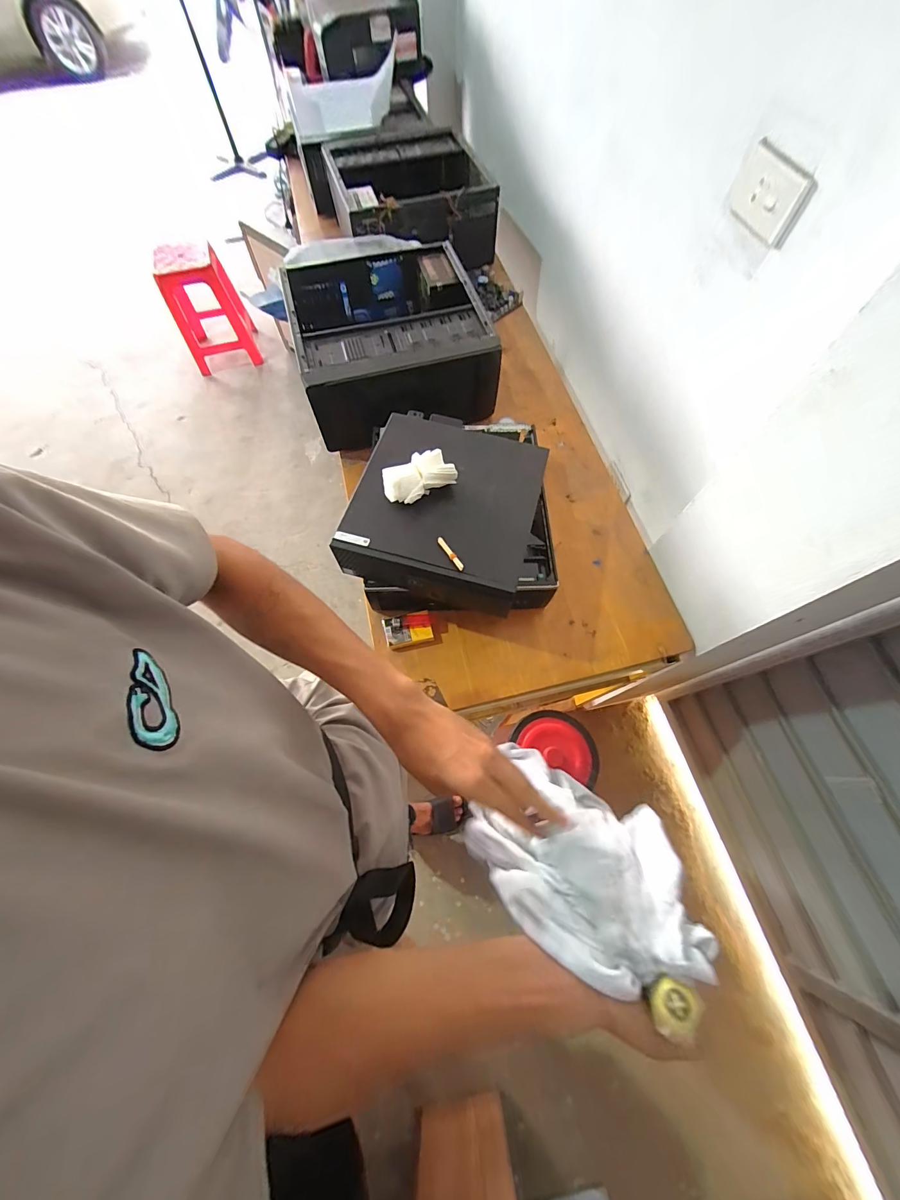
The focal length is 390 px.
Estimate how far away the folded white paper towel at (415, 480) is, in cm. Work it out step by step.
Opposite edges: (385, 496), (454, 464)
Physical size: about 11.7 cm
Size in pixels = sqrt((454 - 385)^2 + (496 - 464)^2) = 76 px
Distance = focal length * physical size / size in pixels = 390 * 11.7 / 76 = 60.0 cm
